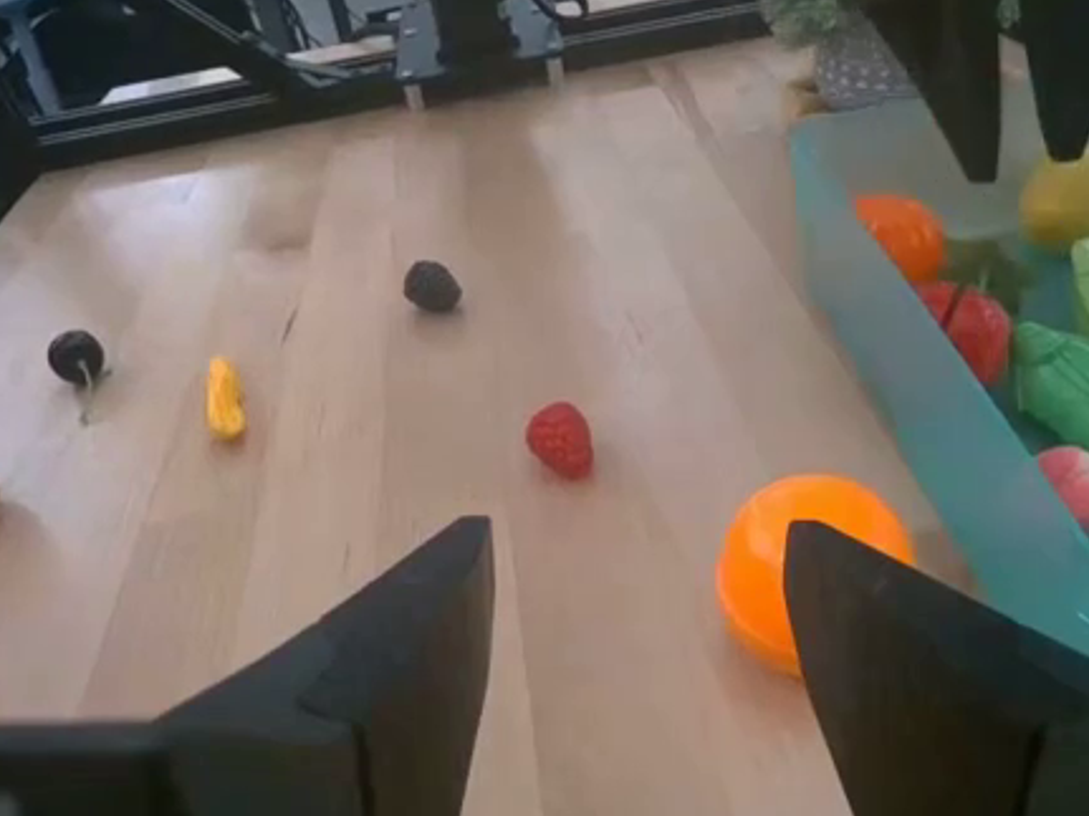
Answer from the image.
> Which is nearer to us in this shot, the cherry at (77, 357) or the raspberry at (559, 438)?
raspberry
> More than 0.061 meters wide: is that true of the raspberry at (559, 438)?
No.
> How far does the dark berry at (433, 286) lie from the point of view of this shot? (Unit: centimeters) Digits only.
39
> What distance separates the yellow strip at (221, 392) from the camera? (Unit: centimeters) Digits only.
36
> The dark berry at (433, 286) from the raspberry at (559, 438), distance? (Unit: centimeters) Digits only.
13
